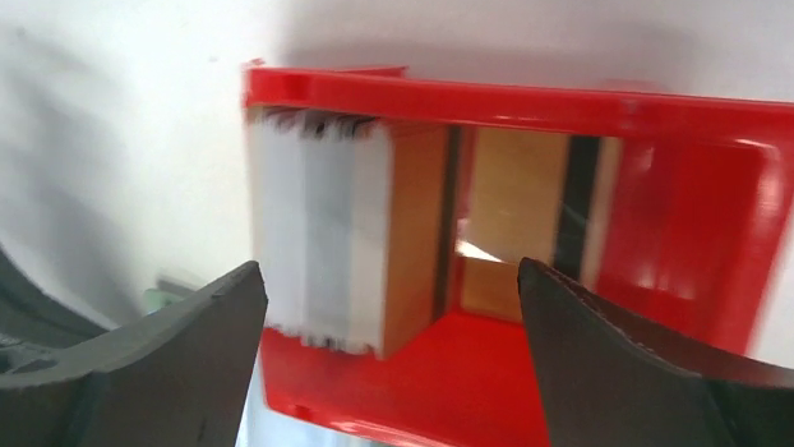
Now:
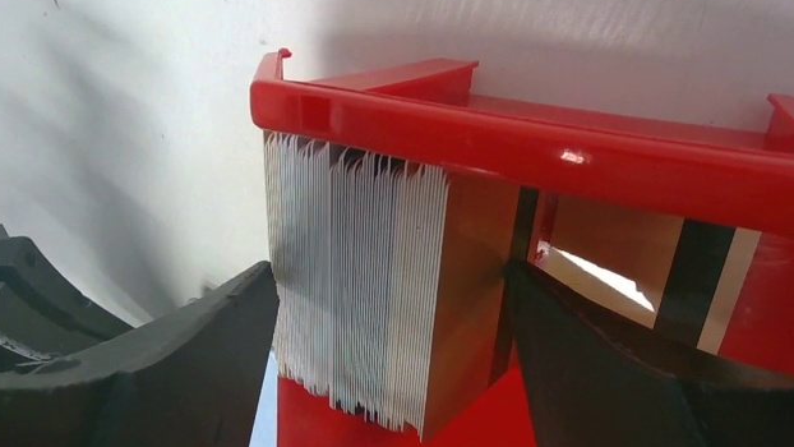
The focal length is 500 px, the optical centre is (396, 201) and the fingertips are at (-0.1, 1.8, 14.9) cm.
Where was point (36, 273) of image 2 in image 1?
[4, 270]
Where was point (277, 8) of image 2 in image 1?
[228, 32]
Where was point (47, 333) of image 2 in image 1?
[15, 318]
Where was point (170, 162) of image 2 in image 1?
[128, 170]
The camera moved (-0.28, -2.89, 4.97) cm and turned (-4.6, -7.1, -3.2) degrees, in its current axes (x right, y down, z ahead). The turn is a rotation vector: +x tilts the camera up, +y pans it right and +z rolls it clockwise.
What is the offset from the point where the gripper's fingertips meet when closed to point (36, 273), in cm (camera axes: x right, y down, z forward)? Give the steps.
Same point in image 1: (4, 270)
Lens distortion: small
Without the rotation = (4, 270) rotated by (4.6, 7.1, 3.2) degrees = (96, 207)
Disparity in y = 207 − 273 = -66 px
Pixels from centre = 207 − 201 = 6 px
Depth = (focal length × move down − pixels from centre × move ahead) ÷ disparity = (500 × (-2.89) − 6 × 4.97) ÷ (-66) = (-1445 − 29.82) ÷ (-66) = -1474.82 ÷ (-66) = 22.3 cm
Right of the camera ≈ -16.3 cm
Down from the camera ≈ 3.4 cm
From the fingertips = (right, down, depth) − fingertips = (-16.3, 3.4, 22.3) − (-0.1, 1.8, 14.9) = (-16.2, 1.6, 7.4) cm
Would closing now pinch that exact spot? no
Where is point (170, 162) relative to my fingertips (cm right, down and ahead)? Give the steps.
Same point in image 1: (128, 170)
Lens distortion: small
Without the rotation = (128, 170) rotated by (4.6, 7.1, 3.2) degrees = (204, 120)
Disparity in y = 120 − 162 = -42 px
Pixels from centre = 120 − 201 = -81 px
Depth = (focal length × move down − pixels from centre × move ahead) ÷ disparity = (500 × (-2.89) − (-81) × 4.97) ÷ (-42) = (-1445 − (-402.57)) ÷ (-42) = -1042.43 ÷ (-42) = 24.8 cm
Right of the camera = (x − centre x) × depth ÷ focal length = (170 − 396) × 24.8 ÷ 500 = -11.2 cm
Down from the camera = (y − centre y) × depth ÷ focal length = (162 − 201) × 24.8 ÷ 500 = -1.9 cm
From the fingertips = (right, down, depth) − fingertips = (-11.2, -1.9, 24.8) − (-0.1, 1.8, 14.9) = (-11.1, -3.7, 9.9) cm
Would closing now pinch that exact spot? no
